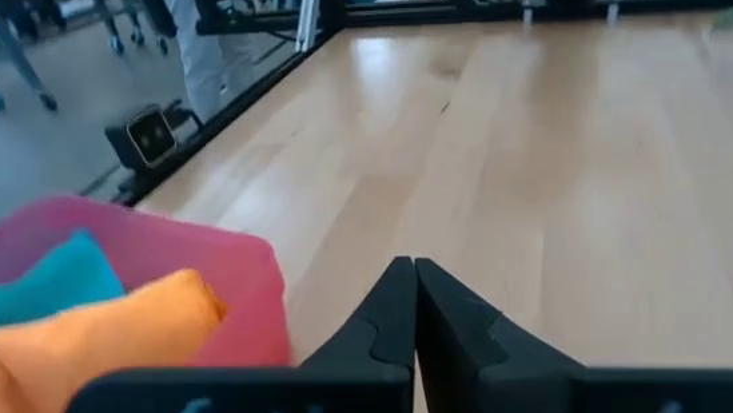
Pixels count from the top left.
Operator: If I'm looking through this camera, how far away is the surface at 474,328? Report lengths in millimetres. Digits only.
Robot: 69
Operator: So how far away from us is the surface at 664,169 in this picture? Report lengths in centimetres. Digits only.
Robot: 30.3
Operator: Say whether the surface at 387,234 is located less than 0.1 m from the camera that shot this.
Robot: Nope
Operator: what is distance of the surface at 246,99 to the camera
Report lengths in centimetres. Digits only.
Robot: 52.6
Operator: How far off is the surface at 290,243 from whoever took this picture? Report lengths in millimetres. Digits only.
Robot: 302
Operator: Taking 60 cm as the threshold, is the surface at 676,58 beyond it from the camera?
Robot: Nope
